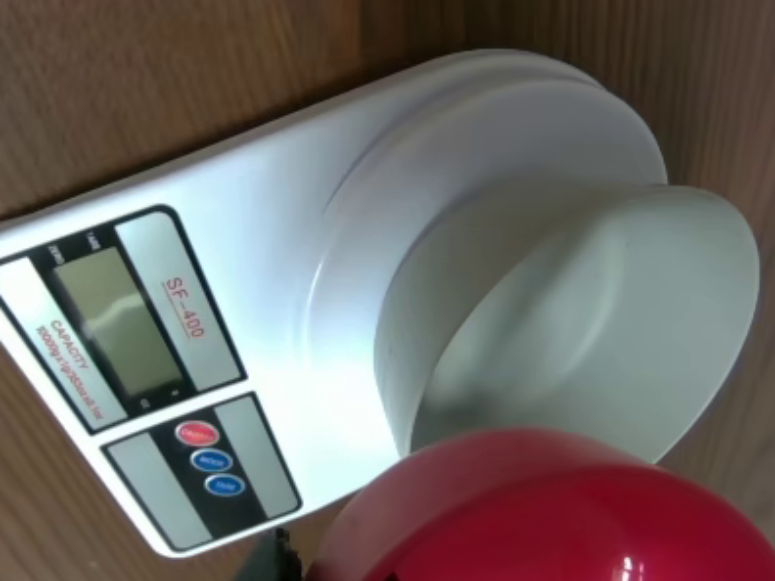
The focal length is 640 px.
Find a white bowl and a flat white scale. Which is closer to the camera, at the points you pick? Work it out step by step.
White bowl: at (580, 288), depth ≈ 22.0 cm
Flat white scale: at (274, 268), depth ≈ 19.2 cm
Compare the depths: 19.2 < 22.0
Closer: flat white scale
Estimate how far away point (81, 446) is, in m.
0.214
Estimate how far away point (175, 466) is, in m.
0.230
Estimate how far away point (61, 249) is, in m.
0.172
